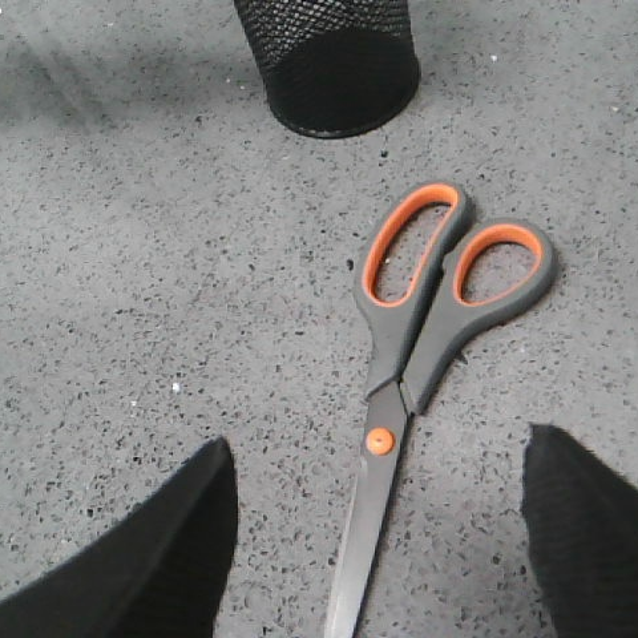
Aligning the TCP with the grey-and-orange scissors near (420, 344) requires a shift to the right.
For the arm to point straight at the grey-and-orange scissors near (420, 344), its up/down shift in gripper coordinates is 3.1 cm down.
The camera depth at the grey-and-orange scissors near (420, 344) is 25.1 cm.
